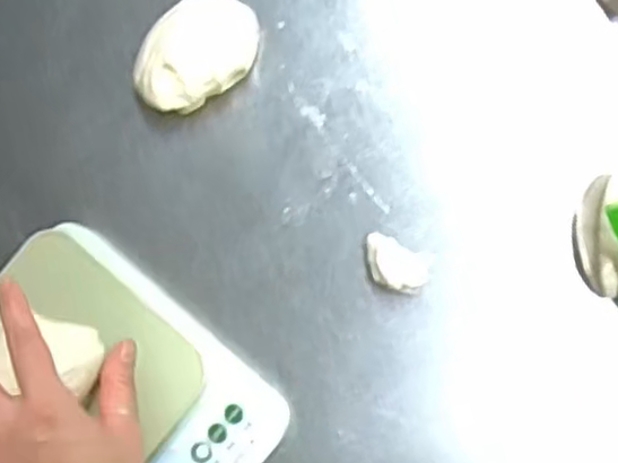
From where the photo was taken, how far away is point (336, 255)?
0.476m

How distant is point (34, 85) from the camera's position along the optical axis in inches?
20.78

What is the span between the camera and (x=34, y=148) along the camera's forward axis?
523 mm

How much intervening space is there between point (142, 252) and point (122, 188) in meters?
0.045

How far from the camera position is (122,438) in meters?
0.388

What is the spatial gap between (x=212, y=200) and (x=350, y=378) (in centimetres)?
14.2

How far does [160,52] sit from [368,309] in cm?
20.2

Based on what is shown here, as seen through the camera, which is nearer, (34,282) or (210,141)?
(34,282)

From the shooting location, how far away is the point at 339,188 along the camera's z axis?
1.574 ft

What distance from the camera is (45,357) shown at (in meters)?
0.401

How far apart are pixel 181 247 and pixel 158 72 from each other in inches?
4.32

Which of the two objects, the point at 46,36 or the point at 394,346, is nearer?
the point at 394,346

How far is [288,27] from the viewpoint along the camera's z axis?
0.500 meters

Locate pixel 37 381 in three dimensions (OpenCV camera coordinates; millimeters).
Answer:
(-139, 77, 391)

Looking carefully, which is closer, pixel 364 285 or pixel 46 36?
pixel 364 285

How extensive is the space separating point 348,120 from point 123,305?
0.586 feet

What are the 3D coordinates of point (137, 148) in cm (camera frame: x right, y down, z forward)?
(-11.2, -5.4, 50.0)

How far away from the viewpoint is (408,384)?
46.0cm

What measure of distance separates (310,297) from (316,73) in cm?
14.2

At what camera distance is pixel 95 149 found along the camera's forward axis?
0.505 metres

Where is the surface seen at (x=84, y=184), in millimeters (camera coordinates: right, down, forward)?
(-148, -31, 504)
